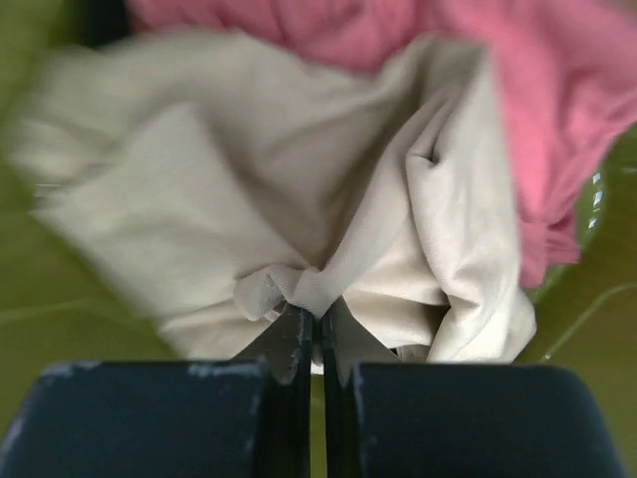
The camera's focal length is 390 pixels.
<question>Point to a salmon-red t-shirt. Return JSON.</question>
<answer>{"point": [557, 90]}</answer>
